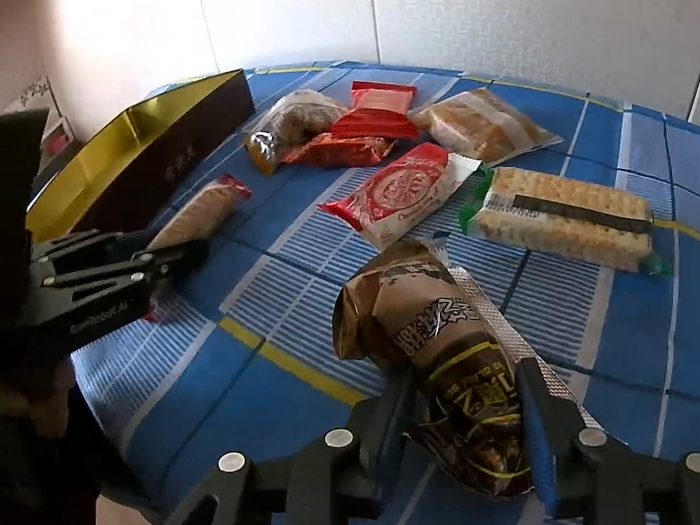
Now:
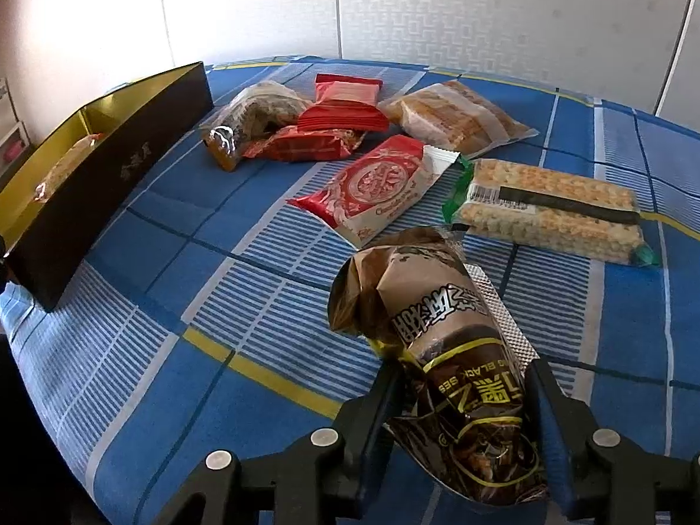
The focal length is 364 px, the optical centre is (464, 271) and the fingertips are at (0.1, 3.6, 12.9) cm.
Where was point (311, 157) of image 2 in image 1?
[344, 162]
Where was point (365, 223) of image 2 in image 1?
[388, 227]
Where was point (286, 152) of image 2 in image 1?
[321, 158]
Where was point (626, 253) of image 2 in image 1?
[635, 262]
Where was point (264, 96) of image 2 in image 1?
[301, 104]
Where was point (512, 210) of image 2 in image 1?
[524, 218]
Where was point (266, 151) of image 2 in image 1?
[302, 156]
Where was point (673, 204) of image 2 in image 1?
[692, 212]
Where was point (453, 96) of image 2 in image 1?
[480, 105]
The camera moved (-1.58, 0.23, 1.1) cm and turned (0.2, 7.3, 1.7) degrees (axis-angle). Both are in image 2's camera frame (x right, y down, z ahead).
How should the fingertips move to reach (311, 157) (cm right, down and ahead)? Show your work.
Same point in image 1: (344, 162)
Lens distortion: too large to triangulate
Estimated depth ~ 20.9 cm
Right of the camera ~ -9.8 cm
Down from the camera ~ -7.3 cm
Offset = (right, down, depth) - fingertips = (-9.8, -7.3, 20.9) - (0.1, 3.6, 12.9) = (-9.9, -10.9, 8.0) cm
Would the fingertips close on that exact spot? no
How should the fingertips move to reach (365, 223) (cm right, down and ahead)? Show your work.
Same point in image 1: (388, 227)
Lens distortion: small
Without the rotation = (388, 227) rotated by (-0.2, -7.3, -1.7) degrees = (337, 230)
Parallax in x = 337 - 365 = -28 px
Pixels from centre = 337 - 464 = -127 px
Depth = (focal length * move right - pixels from centre * move ahead) / parallax = (364 * (-1.58) - (-127) * 1.1) / (-28) = (-575.12 - (-139.7)) / (-28) = -435.42 / (-28) = 15.6 cm
Right of the camera ~ -4.4 cm
Down from the camera ~ -2.1 cm
Offset = (right, down, depth) - fingertips = (-4.4, -2.1, 15.6) - (0.1, 3.6, 12.9) = (-4.5, -5.7, 2.7) cm
Would the fingertips close on that exact spot? no
